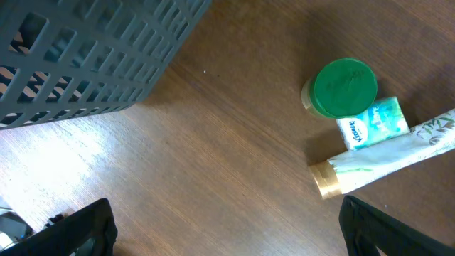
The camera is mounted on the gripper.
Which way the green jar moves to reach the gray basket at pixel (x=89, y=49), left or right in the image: left.
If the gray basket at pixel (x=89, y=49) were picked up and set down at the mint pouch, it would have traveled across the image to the right.
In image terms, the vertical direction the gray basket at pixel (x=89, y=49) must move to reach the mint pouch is down.
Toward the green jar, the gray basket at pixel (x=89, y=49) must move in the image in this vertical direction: down.
